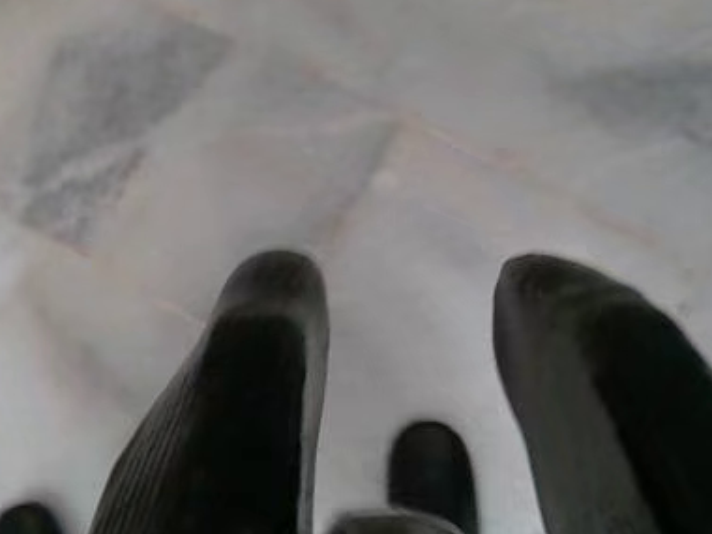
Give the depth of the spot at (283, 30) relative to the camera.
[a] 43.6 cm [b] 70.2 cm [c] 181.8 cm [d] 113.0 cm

b

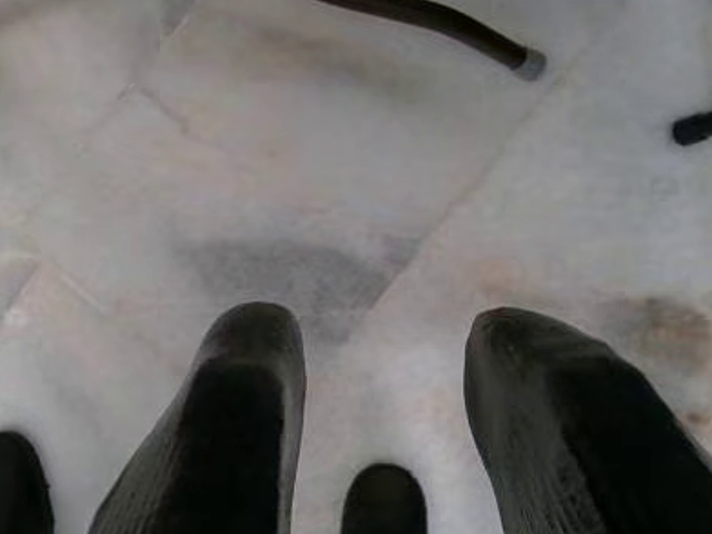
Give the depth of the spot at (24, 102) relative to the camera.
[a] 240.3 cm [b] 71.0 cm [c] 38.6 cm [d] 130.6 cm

b

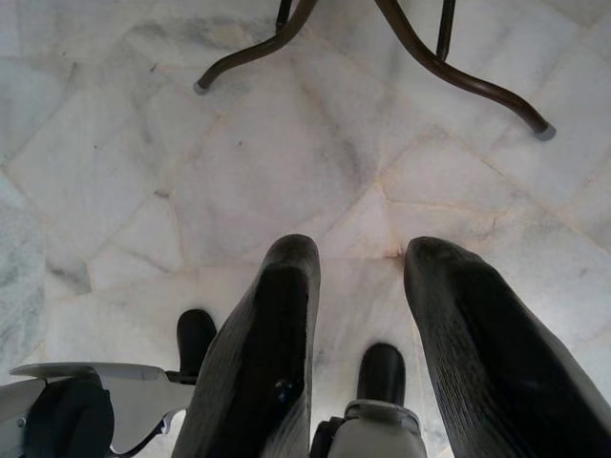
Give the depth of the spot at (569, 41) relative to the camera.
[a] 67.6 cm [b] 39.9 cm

a

